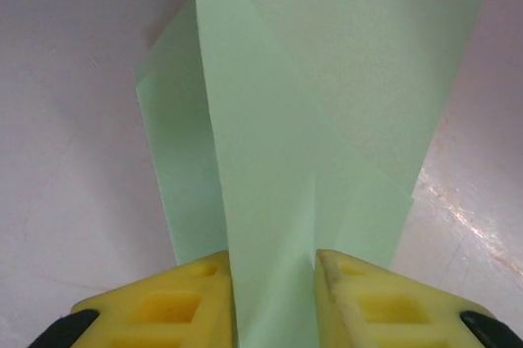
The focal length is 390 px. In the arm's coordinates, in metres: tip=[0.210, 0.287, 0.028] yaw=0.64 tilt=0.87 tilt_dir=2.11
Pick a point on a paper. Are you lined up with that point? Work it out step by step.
Paper: at (326, 53)
Going straight down, the gripper lands at: (272, 274)
Offset right in the image ≈ 0.018 m
Offset up in the image ≈ 0.070 m
Image right, in the arm's axes = (cos(yaw), sin(yaw)) = (cos(0.64), sin(0.64)) = (0.802, 0.597)
Image up, in the arm's axes = (-sin(yaw), cos(yaw)) = (-0.597, 0.802)
Move = offset right · image right + offset up · image up = 0.018 · (0.802, 0.597) + 0.070 · (-0.597, 0.802) = (-0.027, 0.067) m
Goal = tip + move = (0.210, 0.287) + (-0.027, 0.067) = (0.183, 0.354) m
Length of the move = √((-0.027)² + 0.067²) = 0.072 m
Lined up (within 0.02 m)? 0.072 ≥ 0.02, so no
